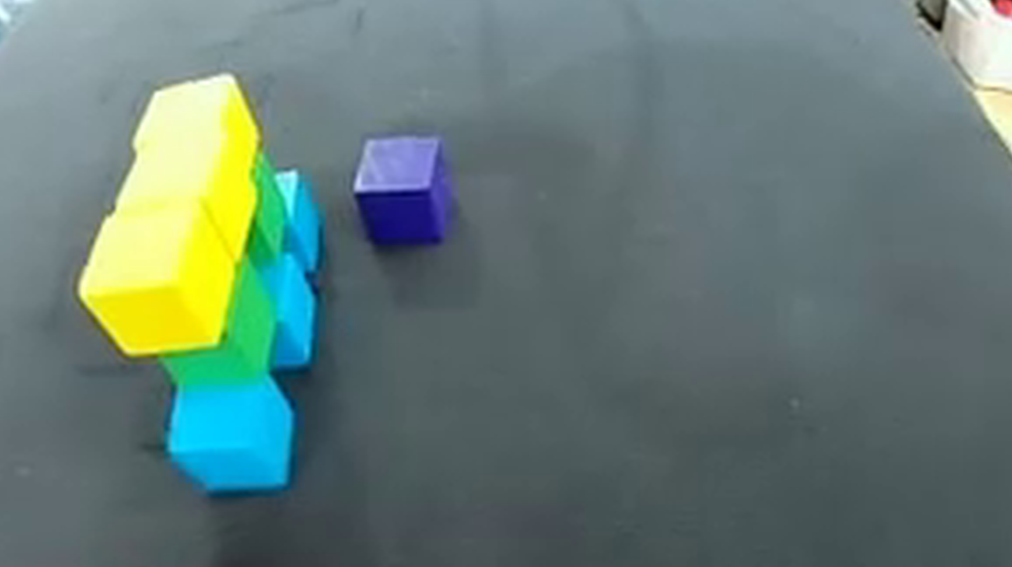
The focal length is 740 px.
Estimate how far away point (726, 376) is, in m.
0.240
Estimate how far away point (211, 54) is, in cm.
40.3
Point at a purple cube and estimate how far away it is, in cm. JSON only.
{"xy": [404, 190], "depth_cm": 26.6}
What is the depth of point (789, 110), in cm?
30.8
